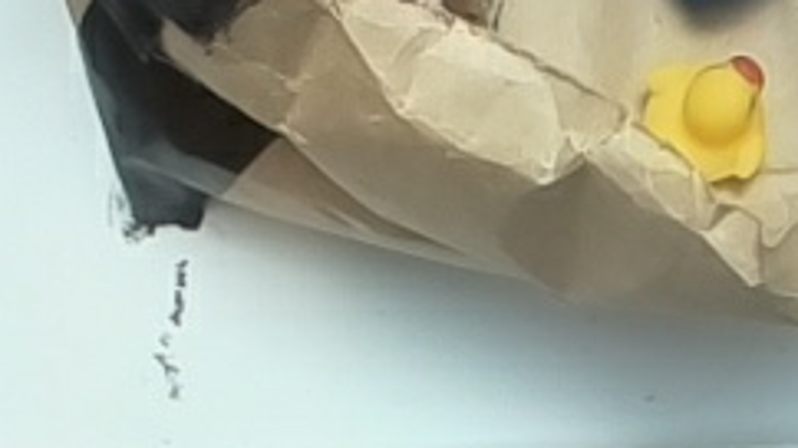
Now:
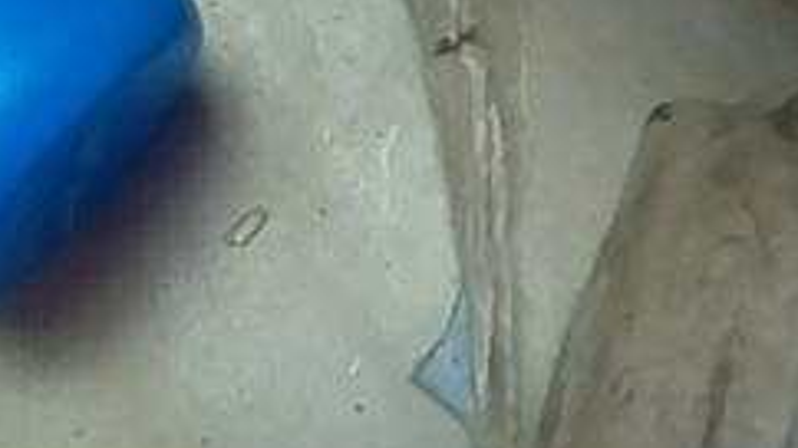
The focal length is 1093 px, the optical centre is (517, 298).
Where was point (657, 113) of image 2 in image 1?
out of view
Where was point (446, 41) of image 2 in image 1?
out of view
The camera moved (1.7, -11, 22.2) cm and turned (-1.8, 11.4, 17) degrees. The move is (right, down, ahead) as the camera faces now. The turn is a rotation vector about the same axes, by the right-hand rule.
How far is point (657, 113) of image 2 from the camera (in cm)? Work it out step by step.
Same point in image 1: out of view, so can't triangulate
Estimated depth: about 12.0 cm
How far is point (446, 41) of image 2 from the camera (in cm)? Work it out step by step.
Same point in image 1: out of view, so can't triangulate
Estimated depth: about 12.1 cm
